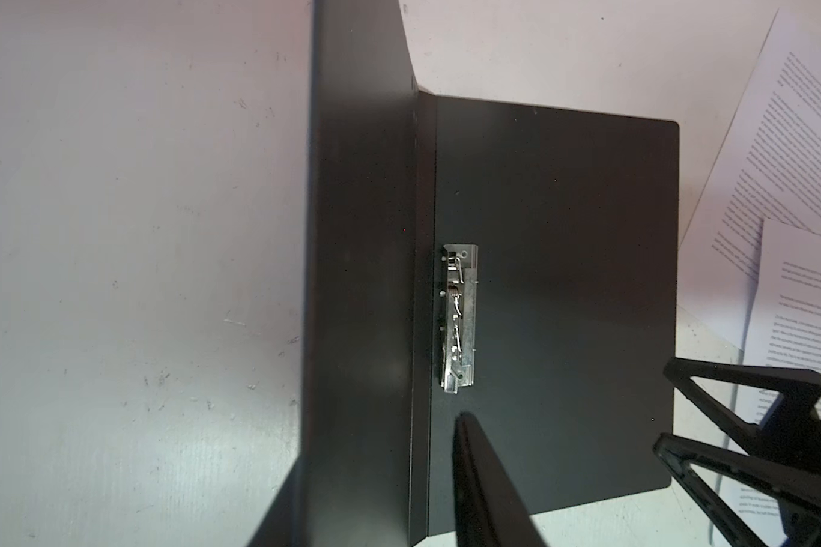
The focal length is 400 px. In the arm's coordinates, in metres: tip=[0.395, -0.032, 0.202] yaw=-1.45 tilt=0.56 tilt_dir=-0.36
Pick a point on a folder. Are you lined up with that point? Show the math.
Folder: at (560, 296)
Going straight down, the gripper lands at: (307, 303)
Error right in the image ≈ 0.201 m
Error up in the image ≈ -0.005 m
Image right, in the arm's axes = (cos(yaw), sin(yaw)) = (cos(-1.45), sin(-1.45)) = (0.121, -0.993)
Image up, in the arm's axes = (-sin(yaw), cos(yaw)) = (0.993, 0.121)
Move = error right * image right + error up * image up = 0.201 * (0.121, -0.993) + (-0.005) * (0.993, 0.121) = (0.019, -0.200) m
Goal = tip + move = (0.395, -0.032) + (0.019, -0.200) = (0.414, -0.232) m
Length of the move = sqrt(0.019^2 + (-0.200)^2) = 0.201 m
Lined up (within 0.02 m)? 0.201 >= 0.02, so no
